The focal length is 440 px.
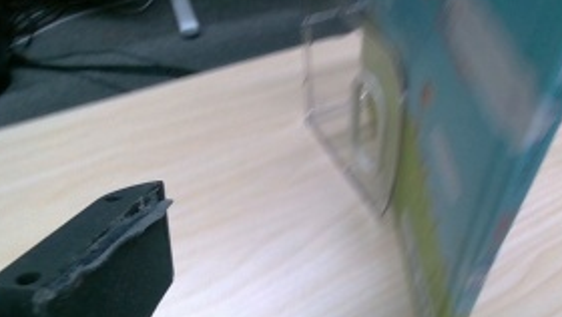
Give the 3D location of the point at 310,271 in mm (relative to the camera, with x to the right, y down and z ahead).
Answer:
(21, 81, 307)

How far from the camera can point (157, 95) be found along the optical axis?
1.523ft

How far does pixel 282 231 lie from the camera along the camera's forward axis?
1.094ft

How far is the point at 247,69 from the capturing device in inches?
19.12

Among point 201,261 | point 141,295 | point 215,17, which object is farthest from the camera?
point 215,17

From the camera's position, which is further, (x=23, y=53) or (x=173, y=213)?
(x=23, y=53)

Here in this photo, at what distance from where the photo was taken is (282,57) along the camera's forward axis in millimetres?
497

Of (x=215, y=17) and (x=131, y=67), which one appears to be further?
(x=215, y=17)

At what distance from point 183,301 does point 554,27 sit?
0.28m

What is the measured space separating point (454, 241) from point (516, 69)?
0.295 feet

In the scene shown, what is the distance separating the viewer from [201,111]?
44.0 centimetres

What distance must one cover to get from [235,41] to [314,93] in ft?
4.56

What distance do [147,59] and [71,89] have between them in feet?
0.89

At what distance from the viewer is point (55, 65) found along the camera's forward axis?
5.443ft

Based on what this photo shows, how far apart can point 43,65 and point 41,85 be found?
0.12m

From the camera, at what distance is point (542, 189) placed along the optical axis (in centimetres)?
33.8

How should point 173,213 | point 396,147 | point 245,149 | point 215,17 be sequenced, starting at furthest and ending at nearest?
point 215,17 → point 245,149 → point 173,213 → point 396,147

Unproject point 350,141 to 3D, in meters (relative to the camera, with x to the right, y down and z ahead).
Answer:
(0.063, -0.015, 0.392)

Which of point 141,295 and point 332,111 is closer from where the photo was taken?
point 141,295

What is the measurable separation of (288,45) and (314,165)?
135.8 centimetres

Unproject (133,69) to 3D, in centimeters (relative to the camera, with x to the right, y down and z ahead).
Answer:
(-51.0, -31.1, 161.4)

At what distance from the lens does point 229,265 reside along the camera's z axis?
31.7cm

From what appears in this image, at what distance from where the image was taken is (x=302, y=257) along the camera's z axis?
1.034 feet
